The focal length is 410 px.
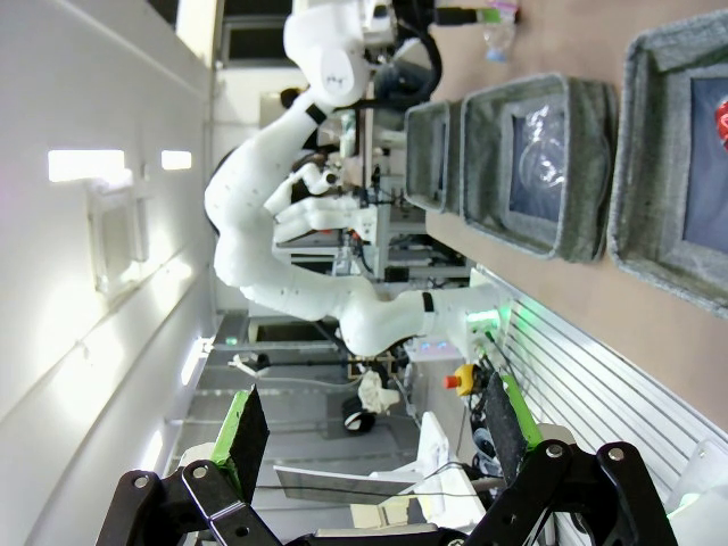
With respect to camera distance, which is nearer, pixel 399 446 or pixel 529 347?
pixel 529 347

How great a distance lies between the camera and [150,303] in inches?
131.15

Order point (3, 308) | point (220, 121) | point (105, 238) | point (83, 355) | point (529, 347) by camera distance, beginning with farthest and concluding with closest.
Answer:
point (220, 121)
point (105, 238)
point (83, 355)
point (3, 308)
point (529, 347)

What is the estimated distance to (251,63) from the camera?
542.6 cm

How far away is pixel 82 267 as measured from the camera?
7.331 ft

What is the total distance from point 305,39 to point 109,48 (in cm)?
301.8

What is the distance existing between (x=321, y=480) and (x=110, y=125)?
9.902 feet

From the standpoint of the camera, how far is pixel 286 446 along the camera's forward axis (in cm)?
381.4

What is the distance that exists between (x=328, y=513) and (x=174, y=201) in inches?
136.46

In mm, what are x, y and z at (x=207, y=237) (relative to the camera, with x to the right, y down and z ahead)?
(-2123, -626, 5421)

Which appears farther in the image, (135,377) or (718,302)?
(135,377)

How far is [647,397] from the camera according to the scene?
495mm

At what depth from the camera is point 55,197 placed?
1919 millimetres

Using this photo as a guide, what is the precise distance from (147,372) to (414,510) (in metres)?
2.759

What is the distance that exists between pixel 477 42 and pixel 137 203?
327.0 cm

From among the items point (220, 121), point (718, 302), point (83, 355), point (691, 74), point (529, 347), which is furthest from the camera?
point (220, 121)

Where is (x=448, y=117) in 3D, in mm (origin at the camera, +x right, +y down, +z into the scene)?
(158, -303, 714)

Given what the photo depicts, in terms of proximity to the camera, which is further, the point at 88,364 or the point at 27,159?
the point at 88,364

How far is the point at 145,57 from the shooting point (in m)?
3.191

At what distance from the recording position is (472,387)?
3.579ft

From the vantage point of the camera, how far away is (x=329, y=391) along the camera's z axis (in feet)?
14.982

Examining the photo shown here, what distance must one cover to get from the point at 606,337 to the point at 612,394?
21.9 centimetres

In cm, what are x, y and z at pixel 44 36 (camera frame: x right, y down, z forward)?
(-185.2, -143.4, 157.1)
